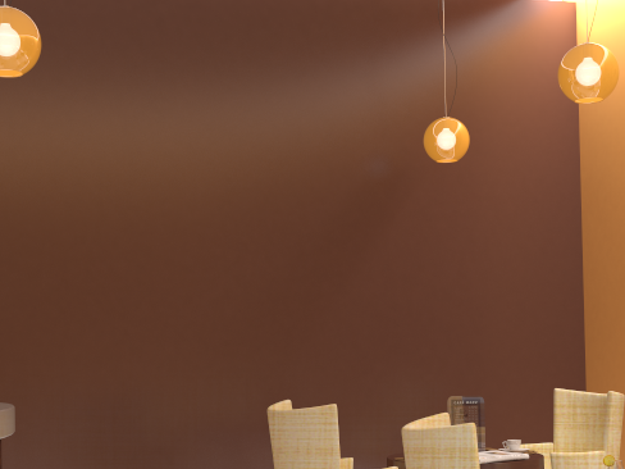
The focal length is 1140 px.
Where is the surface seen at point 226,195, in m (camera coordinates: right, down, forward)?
(-0.56, -0.25, 7.41)

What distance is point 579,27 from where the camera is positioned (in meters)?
8.43

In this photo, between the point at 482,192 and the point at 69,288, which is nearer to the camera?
the point at 69,288

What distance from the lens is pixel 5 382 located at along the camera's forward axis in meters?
6.52

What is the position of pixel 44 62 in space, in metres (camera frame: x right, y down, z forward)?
(-1.60, -1.02, 6.88)

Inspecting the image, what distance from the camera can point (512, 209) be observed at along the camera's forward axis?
322 inches

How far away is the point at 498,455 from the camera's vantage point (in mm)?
5927

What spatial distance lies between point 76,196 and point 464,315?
2833 mm

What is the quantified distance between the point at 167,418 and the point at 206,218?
1303 mm

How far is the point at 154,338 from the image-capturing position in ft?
23.2

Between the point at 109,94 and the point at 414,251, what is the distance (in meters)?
2.33

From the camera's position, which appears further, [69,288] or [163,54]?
[163,54]

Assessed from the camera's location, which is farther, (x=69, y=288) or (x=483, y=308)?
(x=483, y=308)

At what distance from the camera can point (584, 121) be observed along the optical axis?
832 cm

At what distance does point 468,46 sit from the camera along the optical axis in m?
8.20

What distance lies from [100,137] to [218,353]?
154 centimetres

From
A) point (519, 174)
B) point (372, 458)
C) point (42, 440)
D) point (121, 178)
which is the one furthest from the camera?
point (519, 174)

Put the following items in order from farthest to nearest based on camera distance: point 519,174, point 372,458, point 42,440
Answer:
point 519,174 > point 372,458 > point 42,440

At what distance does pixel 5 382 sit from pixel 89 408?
1.78 feet

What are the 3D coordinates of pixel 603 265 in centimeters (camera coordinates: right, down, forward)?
(206, 22, 802)

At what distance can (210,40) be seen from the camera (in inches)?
294

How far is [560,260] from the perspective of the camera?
27.0 ft

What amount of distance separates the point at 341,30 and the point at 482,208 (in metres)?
1.58
